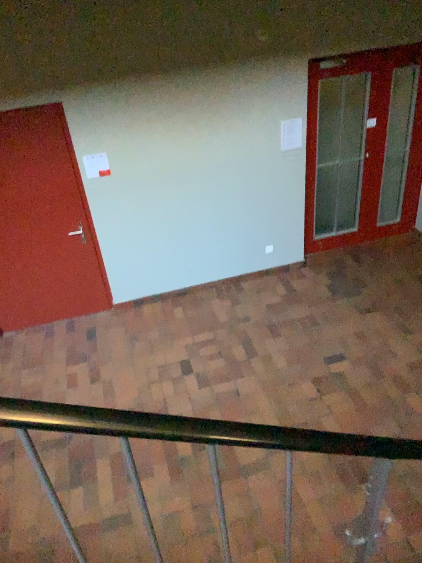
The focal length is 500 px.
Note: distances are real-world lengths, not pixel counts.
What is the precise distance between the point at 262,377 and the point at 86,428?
3.67 metres

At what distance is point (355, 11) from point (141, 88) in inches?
75.0

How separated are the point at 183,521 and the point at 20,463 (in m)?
1.43

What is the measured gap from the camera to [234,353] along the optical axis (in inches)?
180

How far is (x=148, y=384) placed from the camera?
435cm

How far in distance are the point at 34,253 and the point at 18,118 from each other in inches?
50.7

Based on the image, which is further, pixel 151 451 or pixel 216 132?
pixel 216 132

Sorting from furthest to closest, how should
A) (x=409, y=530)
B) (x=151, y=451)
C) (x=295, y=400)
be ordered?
(x=295, y=400) → (x=151, y=451) → (x=409, y=530)

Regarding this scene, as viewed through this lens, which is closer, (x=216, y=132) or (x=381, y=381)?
(x=381, y=381)

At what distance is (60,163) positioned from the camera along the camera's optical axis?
4.37 metres

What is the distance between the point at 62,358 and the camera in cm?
474

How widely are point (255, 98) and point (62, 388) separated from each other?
3136 millimetres

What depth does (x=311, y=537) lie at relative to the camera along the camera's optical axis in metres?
3.03

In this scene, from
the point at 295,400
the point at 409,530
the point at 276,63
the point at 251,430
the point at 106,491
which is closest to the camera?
the point at 251,430

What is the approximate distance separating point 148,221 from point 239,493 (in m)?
2.66

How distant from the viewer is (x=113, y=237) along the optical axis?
16.0 feet

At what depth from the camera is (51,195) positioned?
4509 millimetres

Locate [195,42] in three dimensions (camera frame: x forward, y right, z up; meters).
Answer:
(4.09, -0.13, 1.99)

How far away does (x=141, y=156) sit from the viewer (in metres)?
4.51

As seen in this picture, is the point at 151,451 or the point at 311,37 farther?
the point at 311,37

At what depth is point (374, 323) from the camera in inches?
187

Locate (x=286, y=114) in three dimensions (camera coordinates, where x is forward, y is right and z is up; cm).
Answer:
(464, 71, 157)

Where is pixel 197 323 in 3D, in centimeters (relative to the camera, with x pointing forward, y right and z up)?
(500, -13, -42)
